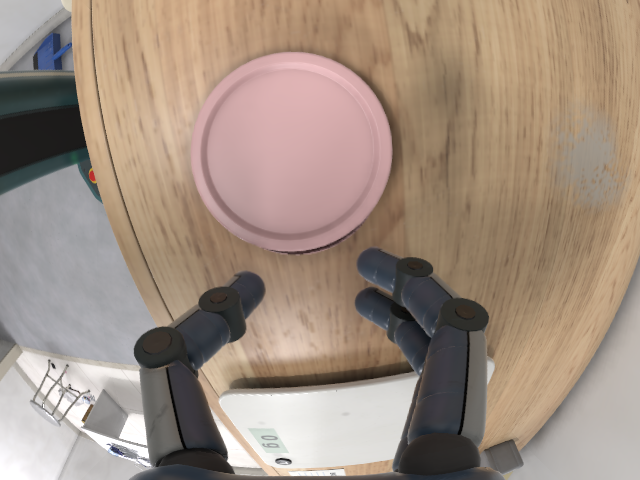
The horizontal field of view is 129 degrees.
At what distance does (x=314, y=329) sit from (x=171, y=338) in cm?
11.2

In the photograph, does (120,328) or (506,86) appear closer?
(506,86)

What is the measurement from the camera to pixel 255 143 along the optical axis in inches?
3.97

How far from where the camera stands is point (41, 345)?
1.367 metres

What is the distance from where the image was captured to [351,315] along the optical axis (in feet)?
0.556

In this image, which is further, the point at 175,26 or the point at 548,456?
the point at 548,456

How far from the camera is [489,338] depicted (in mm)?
186

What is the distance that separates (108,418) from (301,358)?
7.943 feet

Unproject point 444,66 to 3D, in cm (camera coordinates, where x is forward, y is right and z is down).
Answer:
(10.9, 5.9, -8.3)

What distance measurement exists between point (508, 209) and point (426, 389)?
134 mm

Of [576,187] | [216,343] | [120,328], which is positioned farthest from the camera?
[120,328]

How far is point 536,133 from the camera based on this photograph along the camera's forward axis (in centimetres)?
12.1

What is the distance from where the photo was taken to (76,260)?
3.398 feet

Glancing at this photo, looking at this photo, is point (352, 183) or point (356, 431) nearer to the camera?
point (352, 183)

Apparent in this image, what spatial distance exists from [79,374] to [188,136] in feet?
8.236

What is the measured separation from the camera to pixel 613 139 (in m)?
0.117

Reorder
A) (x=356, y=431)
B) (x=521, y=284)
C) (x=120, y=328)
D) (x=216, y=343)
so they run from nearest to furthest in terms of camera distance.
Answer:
(x=216, y=343) < (x=521, y=284) < (x=356, y=431) < (x=120, y=328)

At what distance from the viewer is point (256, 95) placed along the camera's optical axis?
0.315 ft

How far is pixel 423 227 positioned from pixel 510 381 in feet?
0.717

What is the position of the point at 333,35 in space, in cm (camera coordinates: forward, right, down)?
(10.4, 0.6, -9.1)

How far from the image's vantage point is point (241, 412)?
19.1 cm

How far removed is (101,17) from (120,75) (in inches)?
1.69

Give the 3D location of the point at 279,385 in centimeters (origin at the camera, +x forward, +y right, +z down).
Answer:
(20.0, -3.2, 11.4)
